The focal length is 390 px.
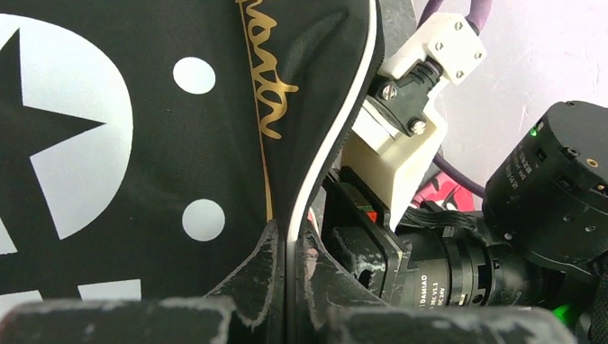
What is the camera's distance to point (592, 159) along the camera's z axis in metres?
0.150

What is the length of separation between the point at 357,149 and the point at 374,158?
0.035ft

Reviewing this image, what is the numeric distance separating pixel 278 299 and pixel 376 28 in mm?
105

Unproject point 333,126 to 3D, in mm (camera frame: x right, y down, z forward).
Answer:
(10, -15, 132)

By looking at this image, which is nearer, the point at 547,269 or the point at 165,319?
the point at 165,319

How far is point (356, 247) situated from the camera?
13.8 cm

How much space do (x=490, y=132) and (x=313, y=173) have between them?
0.672 m

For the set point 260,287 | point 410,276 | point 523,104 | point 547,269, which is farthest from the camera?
point 523,104

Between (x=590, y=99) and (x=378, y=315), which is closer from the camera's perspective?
(x=378, y=315)

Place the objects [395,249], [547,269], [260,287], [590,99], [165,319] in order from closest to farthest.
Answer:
[165,319], [260,287], [395,249], [547,269], [590,99]

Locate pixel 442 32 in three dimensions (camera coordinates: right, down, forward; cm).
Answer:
(5.0, -5.0, 14.2)

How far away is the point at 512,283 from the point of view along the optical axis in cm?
19.2

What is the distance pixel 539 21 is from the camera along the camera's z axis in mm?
648

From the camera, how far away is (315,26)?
0.159 meters

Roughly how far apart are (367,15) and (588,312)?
17.4 centimetres

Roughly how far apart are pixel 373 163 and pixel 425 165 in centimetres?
2.1

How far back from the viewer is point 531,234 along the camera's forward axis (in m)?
0.174

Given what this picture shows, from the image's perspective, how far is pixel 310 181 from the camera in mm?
128

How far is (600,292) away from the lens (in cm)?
18.1

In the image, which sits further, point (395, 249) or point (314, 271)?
point (395, 249)

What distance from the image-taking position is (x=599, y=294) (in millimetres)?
181

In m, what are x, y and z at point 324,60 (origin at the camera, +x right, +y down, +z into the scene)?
(0.008, -0.043, 0.153)
